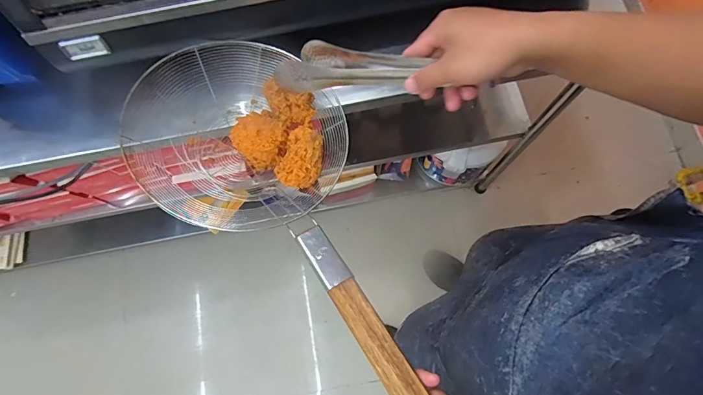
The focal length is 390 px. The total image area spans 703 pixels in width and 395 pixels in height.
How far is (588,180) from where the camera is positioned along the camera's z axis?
1406 millimetres

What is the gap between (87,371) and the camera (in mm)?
1505

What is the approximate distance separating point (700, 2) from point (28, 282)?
2610 millimetres

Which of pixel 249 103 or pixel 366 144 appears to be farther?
pixel 366 144

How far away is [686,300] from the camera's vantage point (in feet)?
0.795

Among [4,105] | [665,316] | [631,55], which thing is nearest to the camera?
[665,316]

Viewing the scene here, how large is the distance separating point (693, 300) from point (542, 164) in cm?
129.7

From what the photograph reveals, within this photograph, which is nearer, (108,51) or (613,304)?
(613,304)

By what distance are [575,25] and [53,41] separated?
25.07 inches

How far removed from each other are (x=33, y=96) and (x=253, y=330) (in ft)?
4.110

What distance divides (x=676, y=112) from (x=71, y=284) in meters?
1.785

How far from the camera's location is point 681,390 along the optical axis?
19.2 cm

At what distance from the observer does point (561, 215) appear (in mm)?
1456

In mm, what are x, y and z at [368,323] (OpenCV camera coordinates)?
(19, 139, 436)

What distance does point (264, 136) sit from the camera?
0.575m

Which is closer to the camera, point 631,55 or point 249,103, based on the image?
point 631,55

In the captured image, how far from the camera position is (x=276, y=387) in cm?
163.7

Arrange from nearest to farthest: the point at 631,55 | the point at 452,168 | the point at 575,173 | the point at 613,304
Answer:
the point at 613,304
the point at 631,55
the point at 452,168
the point at 575,173

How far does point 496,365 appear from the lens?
1.224ft

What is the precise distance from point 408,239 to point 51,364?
1416 millimetres

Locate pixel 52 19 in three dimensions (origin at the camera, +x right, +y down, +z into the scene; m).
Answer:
(-0.396, -0.237, 0.523)

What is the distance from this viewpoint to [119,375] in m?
1.530

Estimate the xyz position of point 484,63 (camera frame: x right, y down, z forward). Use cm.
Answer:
(12.5, -12.6, 37.0)
